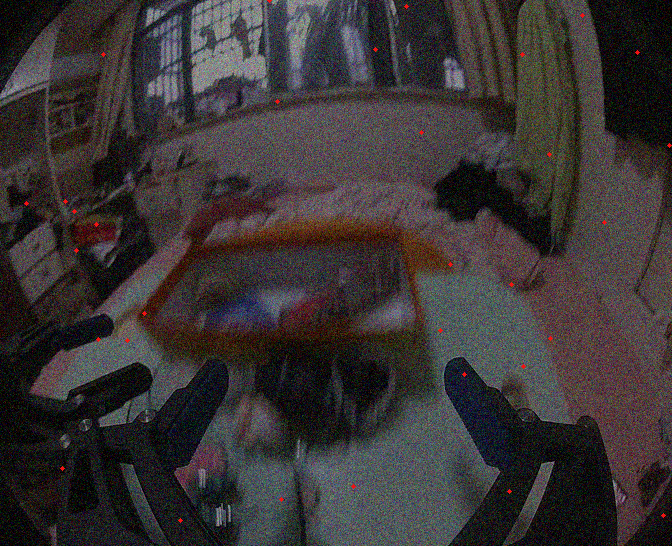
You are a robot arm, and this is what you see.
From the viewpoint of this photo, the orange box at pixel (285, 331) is 0.157 m away.
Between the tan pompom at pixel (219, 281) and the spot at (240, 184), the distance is 1.302 m.
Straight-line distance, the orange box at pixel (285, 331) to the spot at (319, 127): 1.363 m.
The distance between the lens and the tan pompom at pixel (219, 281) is 0.256 m.
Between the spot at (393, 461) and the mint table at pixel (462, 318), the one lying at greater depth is the mint table at pixel (462, 318).
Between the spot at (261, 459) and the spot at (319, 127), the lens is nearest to the spot at (261, 459).
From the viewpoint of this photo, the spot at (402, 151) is 1.222 m away.
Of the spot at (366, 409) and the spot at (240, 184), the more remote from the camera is the spot at (240, 184).
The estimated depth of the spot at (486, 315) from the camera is 0.232 m.
